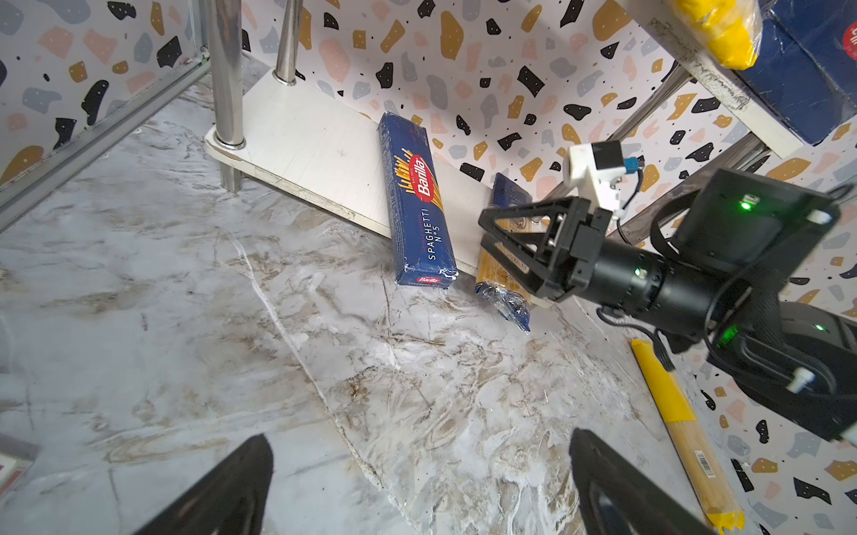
I need to center on the ankara bag near (508, 301). Shift left or right?
[A] right
[B] left
[A] right
How far is it, along the gripper's heading, from the fingertips to the ankara bag near (508, 301)?
[A] 27.1 centimetres
[B] 3.5 centimetres
[C] 13.7 centimetres
[D] 6.9 centimetres
[A] 27.1 centimetres
